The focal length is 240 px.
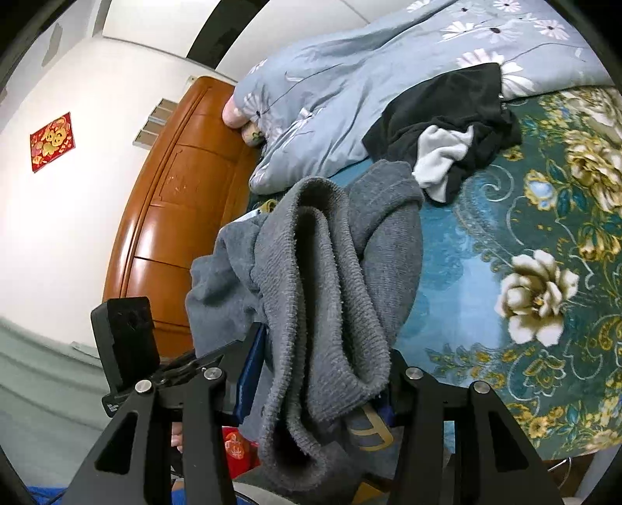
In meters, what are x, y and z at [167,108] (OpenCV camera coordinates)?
(-0.939, -1.022, 1.105)

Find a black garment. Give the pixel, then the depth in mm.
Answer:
[447, 105], 387 mm

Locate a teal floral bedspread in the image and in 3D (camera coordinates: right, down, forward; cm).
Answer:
(504, 240), at (35.2, -4.3, 32.8)

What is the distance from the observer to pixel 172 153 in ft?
3.347

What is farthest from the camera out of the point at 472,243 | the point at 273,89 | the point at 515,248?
the point at 273,89

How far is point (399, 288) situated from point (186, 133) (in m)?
1.433

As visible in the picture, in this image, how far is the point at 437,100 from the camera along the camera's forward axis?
404 millimetres

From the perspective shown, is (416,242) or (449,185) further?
(449,185)

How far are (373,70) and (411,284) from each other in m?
0.912

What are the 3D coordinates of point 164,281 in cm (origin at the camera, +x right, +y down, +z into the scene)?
(-65.7, 7.7, 92.8)

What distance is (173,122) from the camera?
1046mm

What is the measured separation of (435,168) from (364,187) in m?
0.401

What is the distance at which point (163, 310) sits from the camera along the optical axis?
2.955 feet

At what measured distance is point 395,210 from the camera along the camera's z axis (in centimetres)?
9.6

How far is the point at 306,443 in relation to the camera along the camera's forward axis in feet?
0.225

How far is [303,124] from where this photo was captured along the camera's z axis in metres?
0.871

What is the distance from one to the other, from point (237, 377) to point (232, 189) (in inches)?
50.49

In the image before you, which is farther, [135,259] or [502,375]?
[135,259]

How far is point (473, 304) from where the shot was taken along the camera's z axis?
35.4 centimetres
